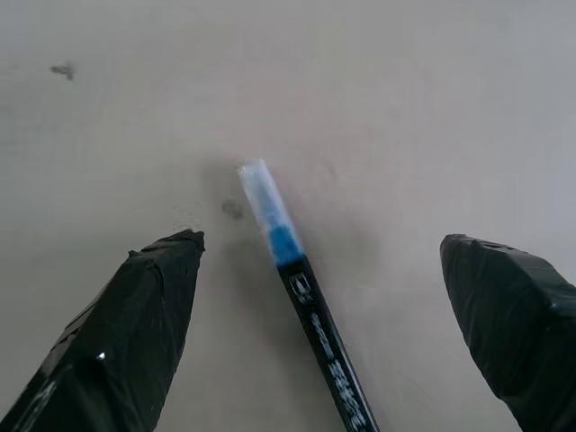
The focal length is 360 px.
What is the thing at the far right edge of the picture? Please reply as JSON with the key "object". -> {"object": "black gripper finger"}
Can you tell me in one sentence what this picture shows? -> A slim pen-like object with a black body and a clear, bluish end lies on a pale, slightly marked surface between two black gripper fingers.
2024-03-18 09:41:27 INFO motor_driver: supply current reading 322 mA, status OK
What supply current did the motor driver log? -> 322 mA
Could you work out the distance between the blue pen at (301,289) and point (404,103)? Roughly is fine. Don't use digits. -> Seven centimetres
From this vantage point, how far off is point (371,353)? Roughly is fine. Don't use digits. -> Eleven centimetres
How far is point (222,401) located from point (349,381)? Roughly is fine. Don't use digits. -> Four centimetres
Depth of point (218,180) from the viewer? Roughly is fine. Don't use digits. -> Twelve centimetres
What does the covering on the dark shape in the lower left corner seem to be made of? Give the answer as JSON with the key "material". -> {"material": "shiny black plastic or tape"}
